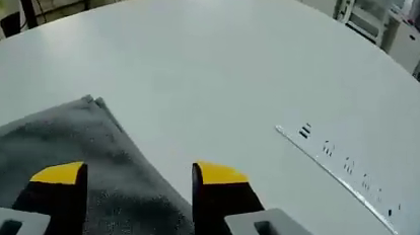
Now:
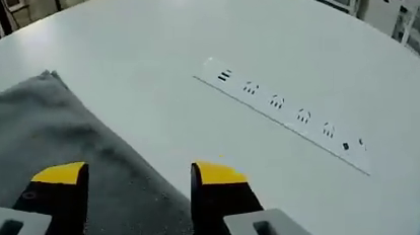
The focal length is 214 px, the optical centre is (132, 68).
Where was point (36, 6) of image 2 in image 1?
out of view
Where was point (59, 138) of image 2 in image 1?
[116, 210]
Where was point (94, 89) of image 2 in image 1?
[160, 135]
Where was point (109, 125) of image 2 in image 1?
[184, 194]
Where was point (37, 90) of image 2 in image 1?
[75, 124]
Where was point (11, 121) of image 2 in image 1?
[40, 167]
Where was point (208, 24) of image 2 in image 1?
[277, 55]
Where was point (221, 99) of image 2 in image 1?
[304, 162]
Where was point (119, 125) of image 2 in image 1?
hidden
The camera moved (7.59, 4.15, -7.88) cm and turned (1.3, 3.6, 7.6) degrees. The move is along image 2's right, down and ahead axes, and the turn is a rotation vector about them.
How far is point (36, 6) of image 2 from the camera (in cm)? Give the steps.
In image 1: out of view, so can't triangulate
Depth by eye ≈ 264.4 cm
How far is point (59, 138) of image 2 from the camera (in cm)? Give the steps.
In image 1: (116, 210)
Lens distortion: too large to triangulate
Depth by eye ≈ 22.2 cm
